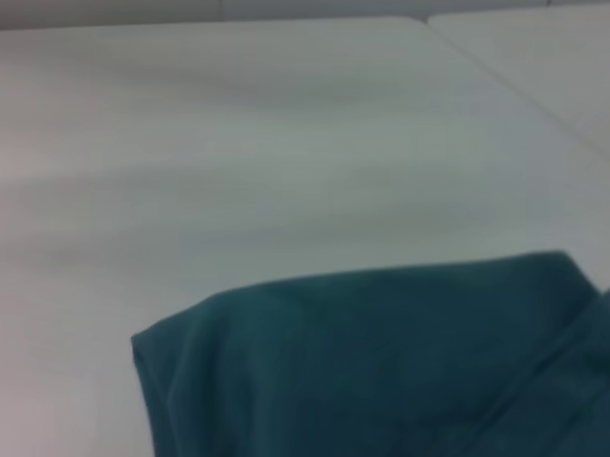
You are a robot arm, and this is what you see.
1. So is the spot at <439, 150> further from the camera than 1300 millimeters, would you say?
no
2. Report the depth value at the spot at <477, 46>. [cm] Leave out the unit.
76.7
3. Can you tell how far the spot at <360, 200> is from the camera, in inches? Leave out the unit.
19.2
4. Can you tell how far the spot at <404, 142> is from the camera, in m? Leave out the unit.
0.565
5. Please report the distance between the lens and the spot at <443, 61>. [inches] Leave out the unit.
28.4
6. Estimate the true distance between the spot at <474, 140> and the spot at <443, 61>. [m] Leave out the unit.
0.176
